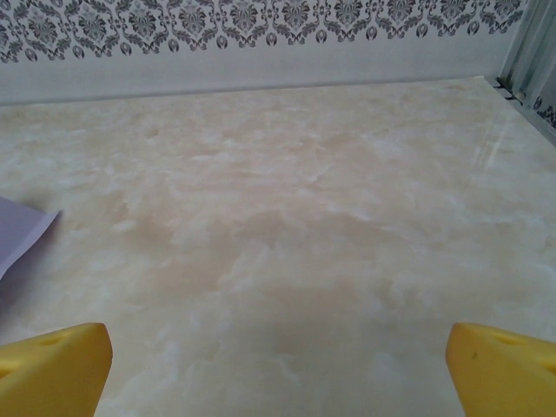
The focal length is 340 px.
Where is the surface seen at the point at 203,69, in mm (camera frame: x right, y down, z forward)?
(-95, -182, 434)

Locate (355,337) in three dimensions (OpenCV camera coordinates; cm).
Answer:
(4.2, 6.8, 18.5)

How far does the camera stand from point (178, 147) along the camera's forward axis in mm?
327

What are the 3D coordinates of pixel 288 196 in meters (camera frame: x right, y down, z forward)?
(0.008, -0.012, 0.269)

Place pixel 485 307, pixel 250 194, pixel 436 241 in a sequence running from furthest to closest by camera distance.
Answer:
1. pixel 250 194
2. pixel 436 241
3. pixel 485 307

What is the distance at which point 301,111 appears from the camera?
36.4 centimetres

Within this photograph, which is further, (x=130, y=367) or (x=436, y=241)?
(x=436, y=241)

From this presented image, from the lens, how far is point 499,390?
74 millimetres

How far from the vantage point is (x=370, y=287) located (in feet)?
0.678

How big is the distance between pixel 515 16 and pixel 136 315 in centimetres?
50.2

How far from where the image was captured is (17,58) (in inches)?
16.63

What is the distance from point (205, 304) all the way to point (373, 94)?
301 millimetres

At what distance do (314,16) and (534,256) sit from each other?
33.5 cm

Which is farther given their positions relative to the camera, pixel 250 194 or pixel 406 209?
pixel 250 194

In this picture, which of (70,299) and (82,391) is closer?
(82,391)

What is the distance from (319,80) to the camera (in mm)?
436

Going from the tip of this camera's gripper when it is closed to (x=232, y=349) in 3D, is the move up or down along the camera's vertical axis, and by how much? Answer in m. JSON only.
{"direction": "down", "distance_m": 0.039}

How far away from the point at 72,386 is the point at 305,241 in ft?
0.564

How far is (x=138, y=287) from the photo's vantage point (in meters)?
0.216

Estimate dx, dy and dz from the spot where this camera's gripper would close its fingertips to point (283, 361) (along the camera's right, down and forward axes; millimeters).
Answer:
(2, 43, 85)

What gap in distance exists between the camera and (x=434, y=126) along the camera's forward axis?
331 millimetres

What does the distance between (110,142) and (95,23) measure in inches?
6.66

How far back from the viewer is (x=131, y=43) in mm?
412

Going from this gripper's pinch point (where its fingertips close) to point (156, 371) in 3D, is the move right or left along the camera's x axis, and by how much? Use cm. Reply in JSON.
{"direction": "left", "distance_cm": 6.4}

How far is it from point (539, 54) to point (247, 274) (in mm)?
434

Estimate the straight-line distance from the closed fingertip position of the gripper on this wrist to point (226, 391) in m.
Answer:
0.097

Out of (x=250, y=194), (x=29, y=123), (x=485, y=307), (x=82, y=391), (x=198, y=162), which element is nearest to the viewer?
(x=82, y=391)
